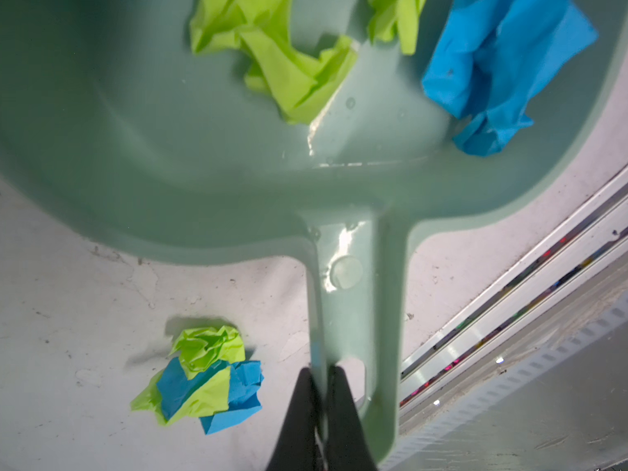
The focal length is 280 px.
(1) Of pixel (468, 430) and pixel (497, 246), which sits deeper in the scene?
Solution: Pixel (468, 430)
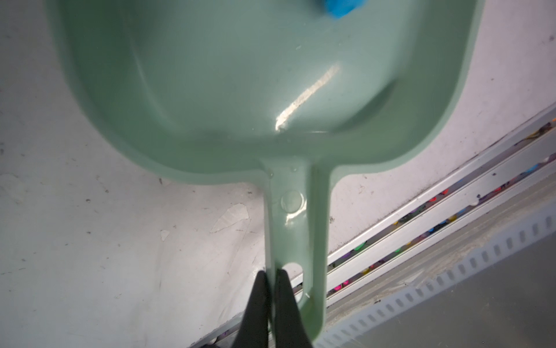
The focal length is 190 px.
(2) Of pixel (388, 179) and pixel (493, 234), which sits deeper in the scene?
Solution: Pixel (493, 234)
